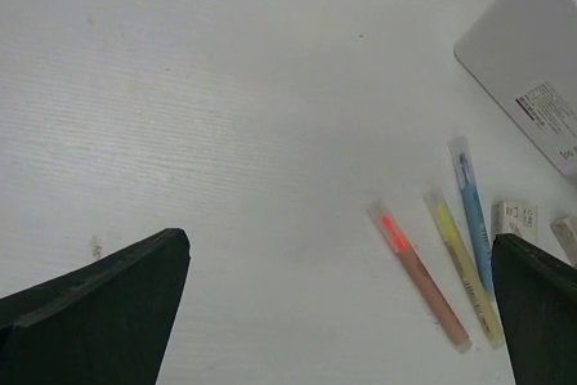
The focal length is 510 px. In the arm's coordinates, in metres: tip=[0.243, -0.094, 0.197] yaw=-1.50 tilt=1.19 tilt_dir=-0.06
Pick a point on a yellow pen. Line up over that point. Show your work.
Yellow pen: pixel (433, 198)
Where the gripper would land: (259, 288)
Gap right in the image ≈ 0.121 m
Gap up in the image ≈ 0.067 m
Image right, in the arm's axes = (cos(yaw), sin(yaw)) = (cos(-1.50), sin(-1.50)) = (0.071, -0.997)
Image up, in the arm's axes = (-sin(yaw), cos(yaw)) = (0.997, 0.071)
Move = gap right × image right + gap up × image up = 0.121 × (0.071, -0.997) + 0.067 × (0.997, 0.071) = (0.075, -0.116) m
Goal = tip + move = (0.243, -0.094) + (0.075, -0.116) = (0.318, -0.210) m
Distance to move = √(0.075² + (-0.116)²) = 0.138 m
Lined up already (within 0.02 m)? 0.138 ≥ 0.02, so no
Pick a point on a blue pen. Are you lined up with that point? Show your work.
Blue pen: pixel (459, 147)
Where the gripper would land: (259, 288)
Gap right in the image ≈ 0.144 m
Gap up in the image ≈ 0.109 m
Image right, in the arm's axes = (cos(yaw), sin(yaw)) = (cos(-1.50), sin(-1.50)) = (0.071, -0.997)
Image up, in the arm's axes = (-sin(yaw), cos(yaw)) = (0.997, 0.071)
Move = gap right × image right + gap up × image up = 0.144 × (0.071, -0.997) + 0.109 × (0.997, 0.071) = (0.119, -0.136) m
Goal = tip + move = (0.243, -0.094) + (0.119, -0.136) = (0.362, -0.230) m
Distance to move = √(0.119² + (-0.136)²) = 0.181 m
Lined up (within 0.02 m)? 0.181 ≥ 0.02, so no
